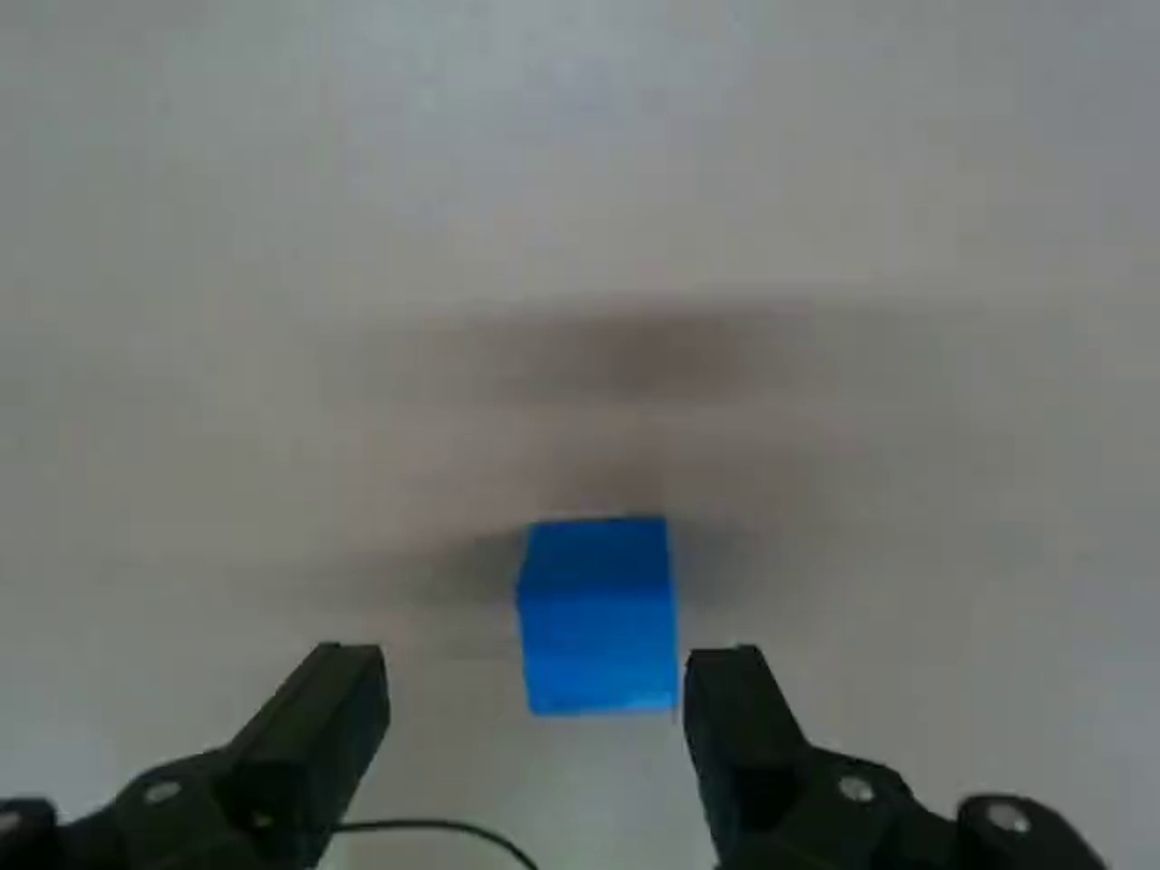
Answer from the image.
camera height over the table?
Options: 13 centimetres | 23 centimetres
23 centimetres
